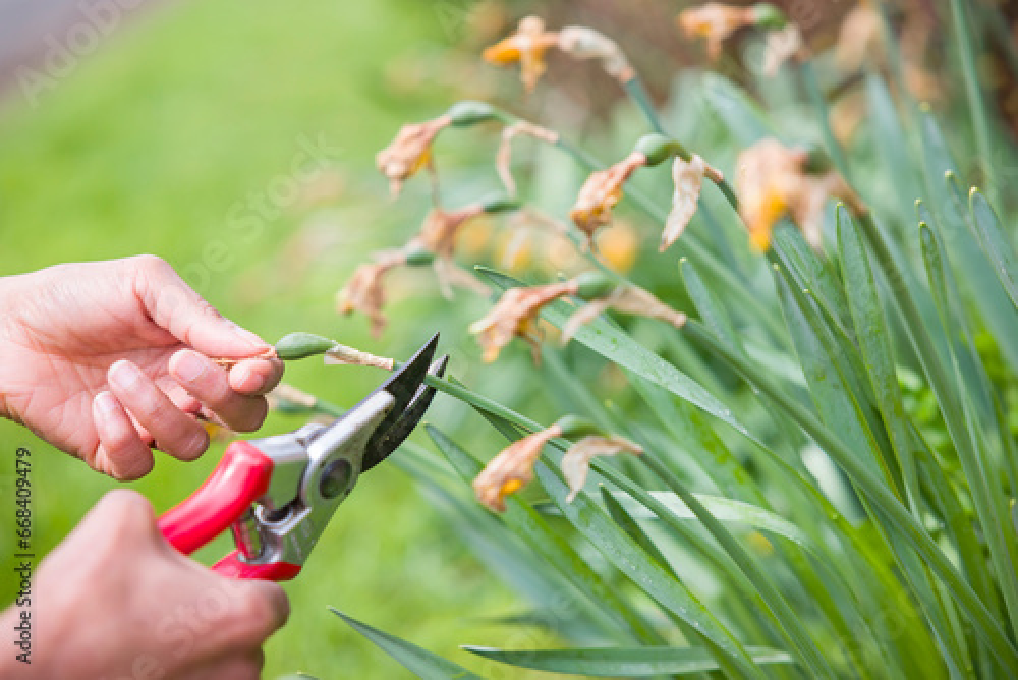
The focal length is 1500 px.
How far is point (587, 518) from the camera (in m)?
0.629
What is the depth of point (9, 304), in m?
0.720
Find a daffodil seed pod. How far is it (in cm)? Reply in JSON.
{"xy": [302, 347], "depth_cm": 62.2}
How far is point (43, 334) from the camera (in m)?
0.715
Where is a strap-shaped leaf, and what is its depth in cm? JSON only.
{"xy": [630, 355], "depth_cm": 63.1}
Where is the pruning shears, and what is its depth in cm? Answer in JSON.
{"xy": [298, 479], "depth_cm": 61.9}
